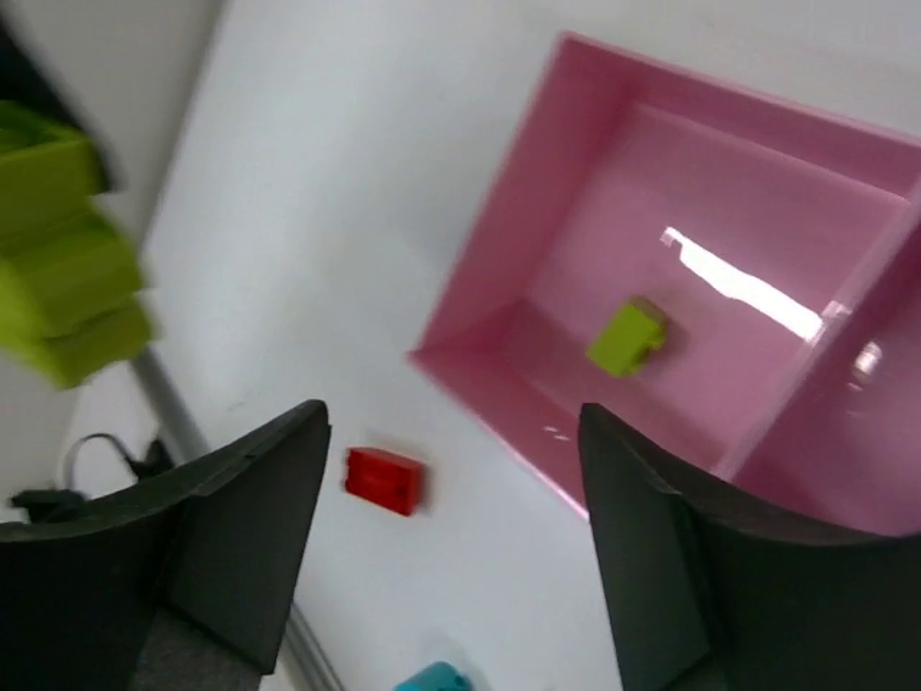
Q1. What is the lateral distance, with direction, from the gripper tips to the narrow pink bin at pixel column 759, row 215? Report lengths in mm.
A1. right by 134 mm

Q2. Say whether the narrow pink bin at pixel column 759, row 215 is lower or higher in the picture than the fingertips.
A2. higher

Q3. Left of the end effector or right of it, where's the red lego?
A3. left

